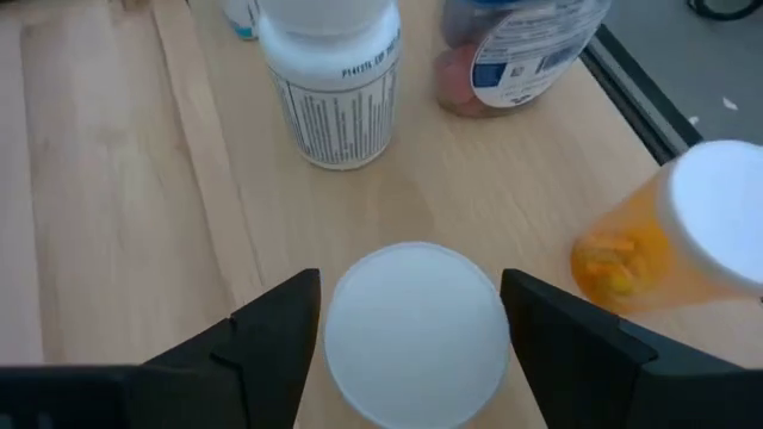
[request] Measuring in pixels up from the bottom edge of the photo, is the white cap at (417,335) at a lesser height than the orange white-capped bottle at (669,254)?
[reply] yes
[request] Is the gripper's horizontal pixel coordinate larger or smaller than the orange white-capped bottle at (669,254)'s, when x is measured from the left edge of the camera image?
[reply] smaller
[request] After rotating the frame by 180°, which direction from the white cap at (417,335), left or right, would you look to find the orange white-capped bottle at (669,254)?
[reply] left
